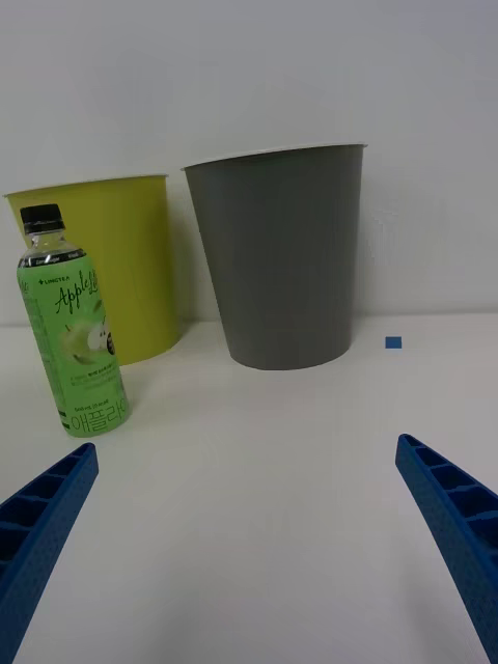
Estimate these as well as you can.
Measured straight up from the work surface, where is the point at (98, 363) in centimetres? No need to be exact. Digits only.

7

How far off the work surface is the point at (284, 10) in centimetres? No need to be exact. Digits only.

40

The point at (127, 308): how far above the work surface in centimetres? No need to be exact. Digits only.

7

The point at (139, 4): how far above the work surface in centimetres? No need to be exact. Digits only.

44

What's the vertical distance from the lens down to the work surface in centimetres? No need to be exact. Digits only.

20

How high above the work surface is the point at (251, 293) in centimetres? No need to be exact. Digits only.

9

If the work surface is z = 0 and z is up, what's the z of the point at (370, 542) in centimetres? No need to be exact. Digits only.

0

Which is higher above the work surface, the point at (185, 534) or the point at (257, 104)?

point at (257, 104)

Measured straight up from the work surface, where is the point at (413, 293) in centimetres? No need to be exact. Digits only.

3

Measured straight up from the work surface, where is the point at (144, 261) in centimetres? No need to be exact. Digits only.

13

